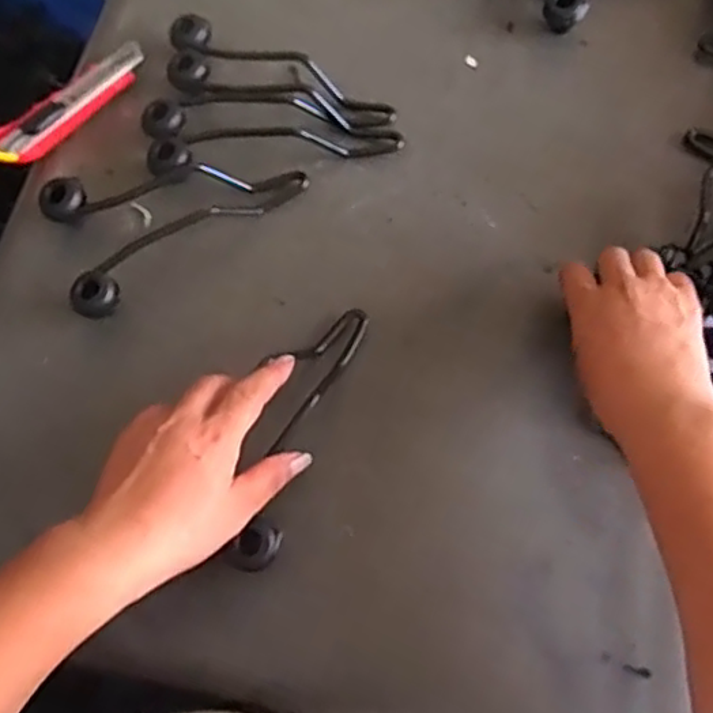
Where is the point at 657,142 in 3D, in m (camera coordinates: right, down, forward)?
(0.249, -0.177, 0.637)

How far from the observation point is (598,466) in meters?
0.534

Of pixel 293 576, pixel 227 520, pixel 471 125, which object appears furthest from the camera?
pixel 471 125

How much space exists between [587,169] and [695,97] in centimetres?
11.7

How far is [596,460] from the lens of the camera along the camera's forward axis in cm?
53.5

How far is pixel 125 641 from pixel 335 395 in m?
0.212

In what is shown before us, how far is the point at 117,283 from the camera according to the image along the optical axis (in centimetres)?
59.8

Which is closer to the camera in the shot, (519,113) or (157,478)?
(157,478)

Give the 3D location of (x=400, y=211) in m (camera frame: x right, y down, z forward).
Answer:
(0.036, -0.115, 0.625)

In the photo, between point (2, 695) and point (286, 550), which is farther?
point (286, 550)

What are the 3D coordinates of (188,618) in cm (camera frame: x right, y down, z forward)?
(-11.0, 17.2, 51.7)

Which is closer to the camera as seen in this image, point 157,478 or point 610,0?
point 157,478

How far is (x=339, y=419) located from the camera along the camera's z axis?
560mm

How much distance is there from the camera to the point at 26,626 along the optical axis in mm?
415

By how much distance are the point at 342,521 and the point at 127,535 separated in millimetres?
154

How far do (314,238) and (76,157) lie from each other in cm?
21.0

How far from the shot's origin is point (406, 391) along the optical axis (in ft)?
1.846

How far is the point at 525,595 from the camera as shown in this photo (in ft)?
1.691

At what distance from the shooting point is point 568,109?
658 millimetres

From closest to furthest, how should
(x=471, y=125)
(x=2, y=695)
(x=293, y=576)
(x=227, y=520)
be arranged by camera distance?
1. (x=2, y=695)
2. (x=227, y=520)
3. (x=293, y=576)
4. (x=471, y=125)

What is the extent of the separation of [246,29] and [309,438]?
37.1 centimetres

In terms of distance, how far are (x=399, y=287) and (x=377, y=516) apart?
17.2 cm

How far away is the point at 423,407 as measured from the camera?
559 millimetres
